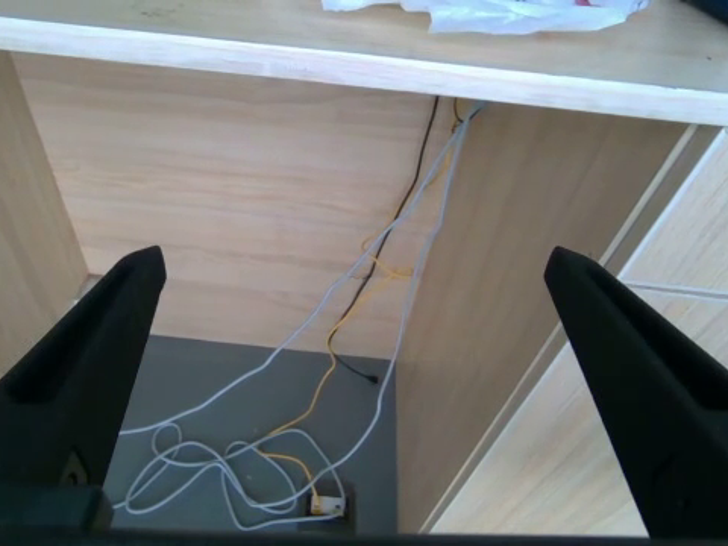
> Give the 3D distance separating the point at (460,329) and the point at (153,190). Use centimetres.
63.6 cm
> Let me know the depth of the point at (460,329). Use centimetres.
74.6 cm
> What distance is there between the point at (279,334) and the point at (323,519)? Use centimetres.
43.3 cm
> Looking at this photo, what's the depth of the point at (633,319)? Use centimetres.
10.9 cm
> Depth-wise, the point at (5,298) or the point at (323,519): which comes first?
the point at (5,298)
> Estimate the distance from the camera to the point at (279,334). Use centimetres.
123.6 cm
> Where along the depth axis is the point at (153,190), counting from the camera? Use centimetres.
95.5 cm
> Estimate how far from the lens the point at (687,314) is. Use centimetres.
40.2 cm
